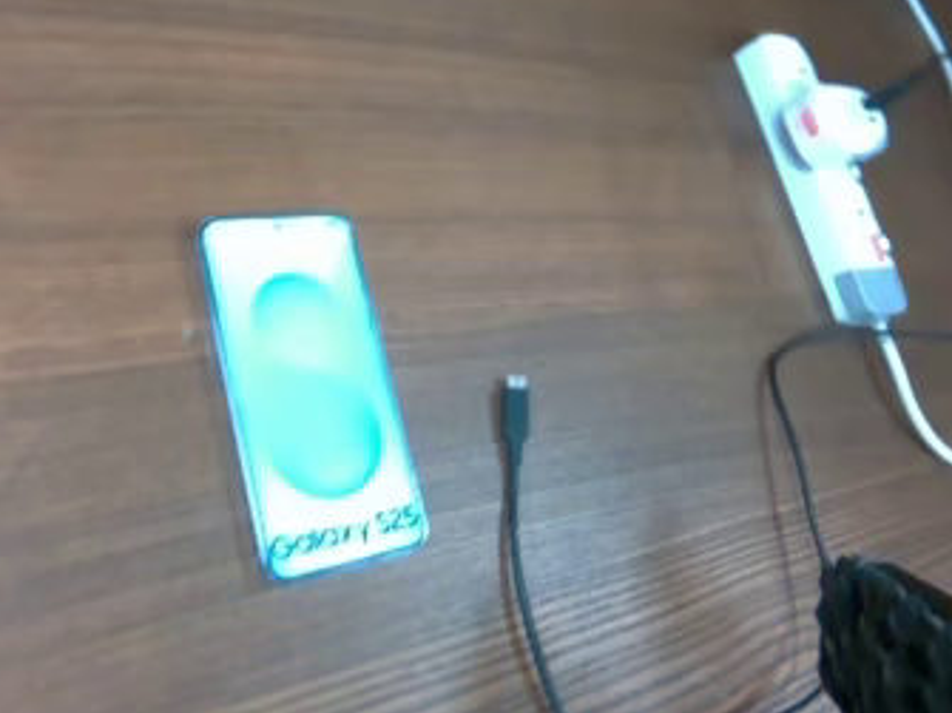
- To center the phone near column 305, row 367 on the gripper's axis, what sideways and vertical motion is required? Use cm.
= 4.2 left and 12.5 down
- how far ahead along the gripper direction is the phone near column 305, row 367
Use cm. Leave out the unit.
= 24.8
